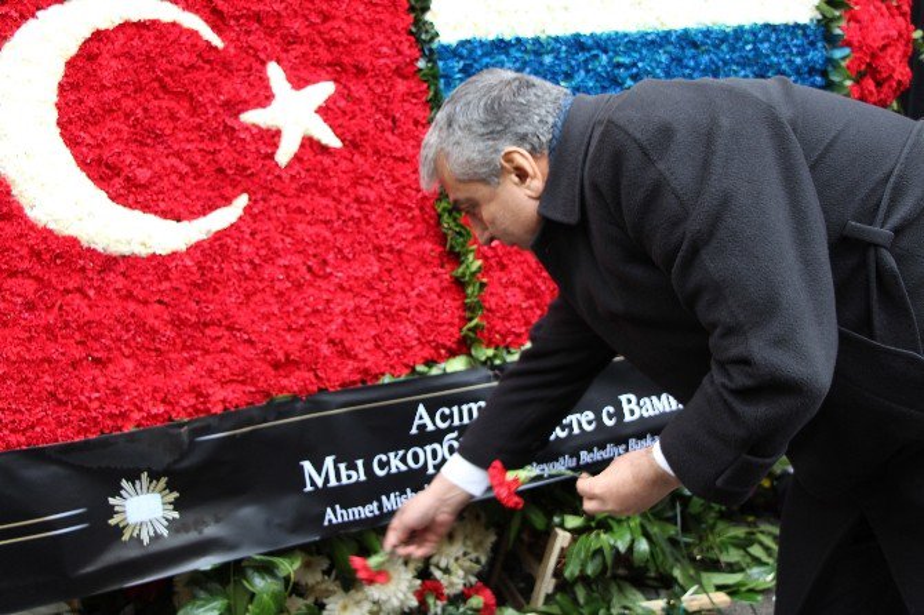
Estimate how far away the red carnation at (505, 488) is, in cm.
194.3
